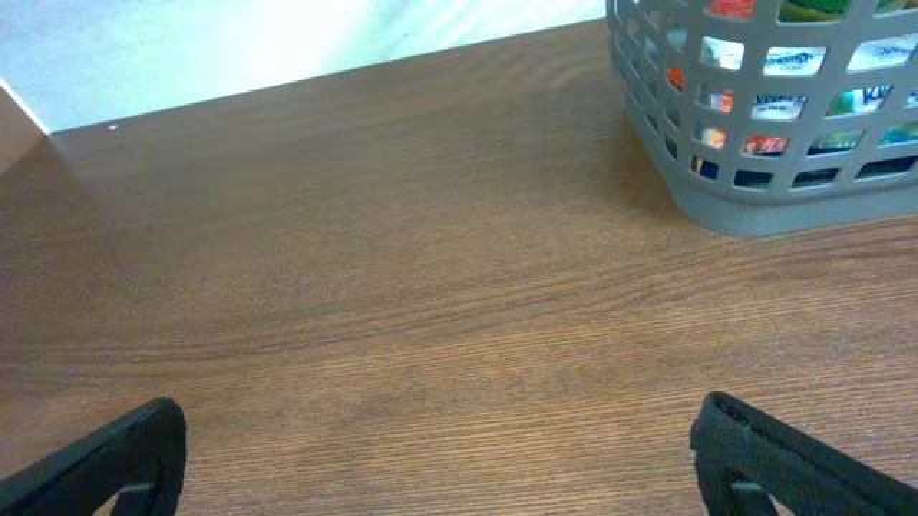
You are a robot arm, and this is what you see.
Viewed through the wrist-mounted camera, the basket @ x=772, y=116 is displaced vertically from the gripper's boresight by 1.5 in up.
Along the tool axis, the basket sits beyond the tool tip by 6.1 in.
The lateral correction needed for the basket is to the right.
